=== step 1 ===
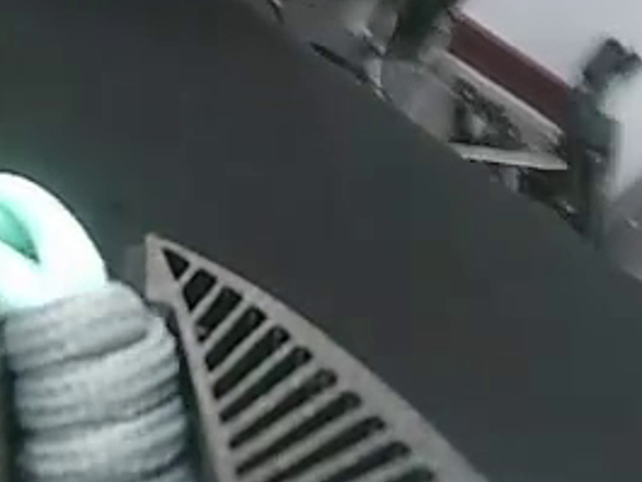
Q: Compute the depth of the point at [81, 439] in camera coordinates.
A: 10.6 centimeters
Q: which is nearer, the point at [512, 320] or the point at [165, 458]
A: The point at [165, 458]
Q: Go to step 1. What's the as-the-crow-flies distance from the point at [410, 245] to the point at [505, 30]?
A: 152.8 centimeters
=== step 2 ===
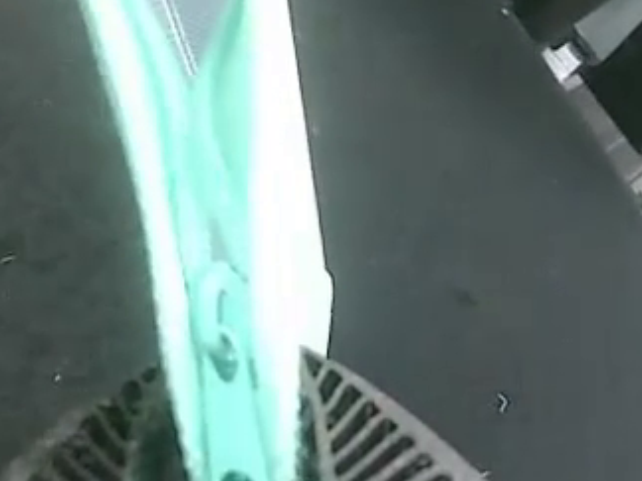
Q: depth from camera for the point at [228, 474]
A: 11.4 centimeters
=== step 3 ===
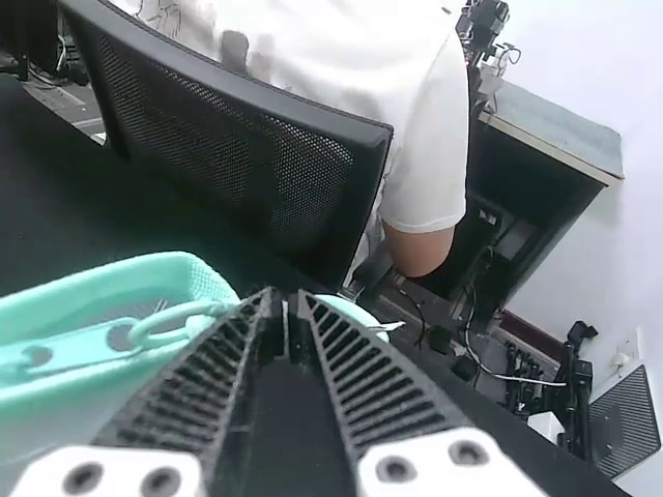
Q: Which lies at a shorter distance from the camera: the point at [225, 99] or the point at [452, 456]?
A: The point at [452, 456]
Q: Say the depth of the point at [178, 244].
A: 45.9 centimeters
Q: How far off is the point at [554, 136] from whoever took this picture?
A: 134.9 centimeters
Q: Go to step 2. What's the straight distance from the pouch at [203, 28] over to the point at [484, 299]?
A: 31.2 centimeters
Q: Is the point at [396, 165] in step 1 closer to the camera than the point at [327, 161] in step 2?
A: No
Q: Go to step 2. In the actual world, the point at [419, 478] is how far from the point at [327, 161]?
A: 30.3 centimeters
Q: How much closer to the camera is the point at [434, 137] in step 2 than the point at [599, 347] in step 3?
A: 108.0 centimeters
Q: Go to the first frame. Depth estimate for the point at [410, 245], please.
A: 47.6 centimeters
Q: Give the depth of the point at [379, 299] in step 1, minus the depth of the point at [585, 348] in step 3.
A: -113.6 centimeters
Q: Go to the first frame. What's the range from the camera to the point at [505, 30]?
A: 193.1 centimeters
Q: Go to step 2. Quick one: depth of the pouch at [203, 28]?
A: 12.2 centimeters
